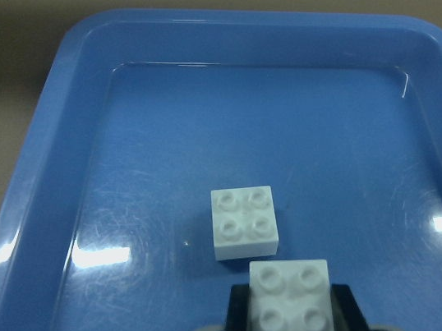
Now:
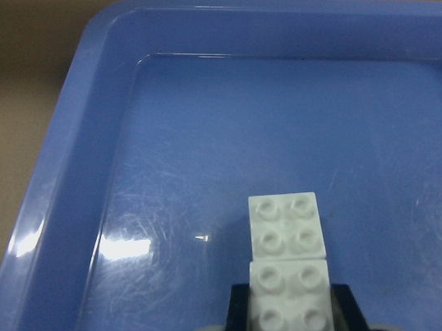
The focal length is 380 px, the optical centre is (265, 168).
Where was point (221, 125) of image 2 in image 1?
[189, 127]
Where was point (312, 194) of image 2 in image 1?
[268, 187]
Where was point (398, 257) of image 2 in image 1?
[346, 242]
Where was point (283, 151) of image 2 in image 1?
[246, 151]
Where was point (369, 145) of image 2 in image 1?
[324, 145]
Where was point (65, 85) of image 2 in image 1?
[43, 92]
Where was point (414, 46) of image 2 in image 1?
[367, 55]
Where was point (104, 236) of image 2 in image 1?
[80, 229]
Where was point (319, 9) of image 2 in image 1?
[279, 22]
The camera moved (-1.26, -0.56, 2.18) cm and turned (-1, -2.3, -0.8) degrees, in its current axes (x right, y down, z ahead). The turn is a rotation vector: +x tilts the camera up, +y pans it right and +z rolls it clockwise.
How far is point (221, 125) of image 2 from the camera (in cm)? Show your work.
Match in image 1: (189, 127)
Lens distortion: small
With the camera's turn undone = (189, 127) rotated by (1, 2.3, 0.8) degrees = (205, 120)
Shift in x = 205 − 221 = -16 px
Pixels from centre = 205 − 265 = -60 px
Depth = (focal length × move right − pixels from centre × move ahead) ÷ shift = (380 × (-1.26) − (-60) × 2.18) ÷ (-16) = (-478.8 − (-130.8)) ÷ (-16) = -348 ÷ (-16) = 21.8 cm
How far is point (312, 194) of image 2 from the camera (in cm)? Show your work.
Match in image 1: (268, 187)
Lens distortion: small
With the camera's turn undone = (268, 187) rotated by (1, 2.3, 0.8) degrees = (283, 181)
Shift in x = 283 − 312 = -29 px
Pixels from centre = 283 − 265 = 18 px
Depth = (focal length × move right − pixels from centre × move ahead) ÷ shift = (380 × (-1.26) − 18 × 2.18) ÷ (-29) = (-478.8 − 39.24) ÷ (-29) = -518.04 ÷ (-29) = 17.9 cm
